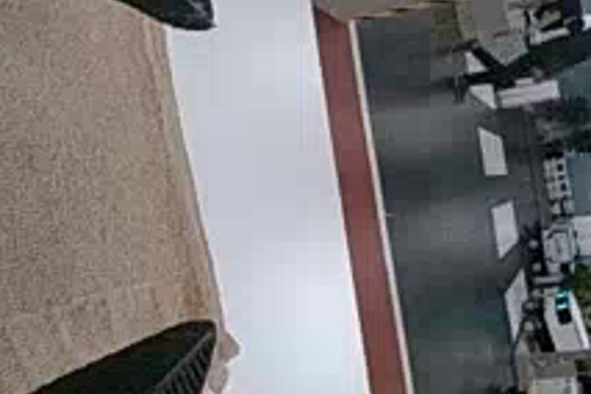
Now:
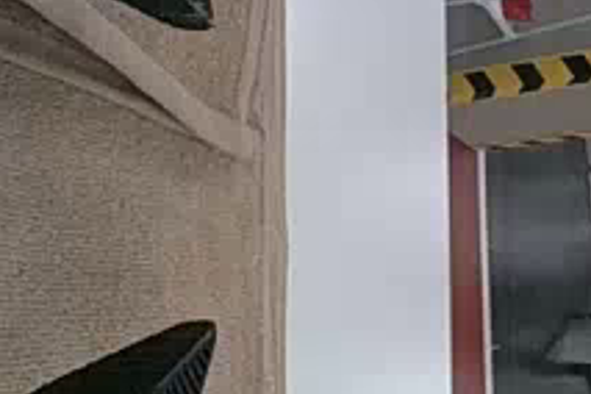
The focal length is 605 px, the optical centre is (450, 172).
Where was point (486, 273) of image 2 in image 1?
[372, 145]
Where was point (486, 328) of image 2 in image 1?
[378, 197]
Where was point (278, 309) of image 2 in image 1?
[157, 29]
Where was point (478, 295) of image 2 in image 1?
[366, 167]
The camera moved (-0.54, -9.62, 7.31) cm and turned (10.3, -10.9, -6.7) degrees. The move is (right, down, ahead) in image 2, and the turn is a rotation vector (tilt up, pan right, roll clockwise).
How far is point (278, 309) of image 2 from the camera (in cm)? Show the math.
Match in image 1: (157, 29)
Lens distortion: small
Without the rotation = (157, 29) rotated by (-10.3, 10.9, 6.7) degrees = (305, 122)
Disparity in y = 122 - 309 = -187 px
Pixels from centre = 122 - 172 = -50 px
Depth = (focal length * move down - pixels from centre * move ahead) / disparity = (605 * (-9.62) - (-50) * 7.31) / (-187) = (-5820.1 - (-365.5)) / (-187) = -5454.6 / (-187) = 29.2 cm
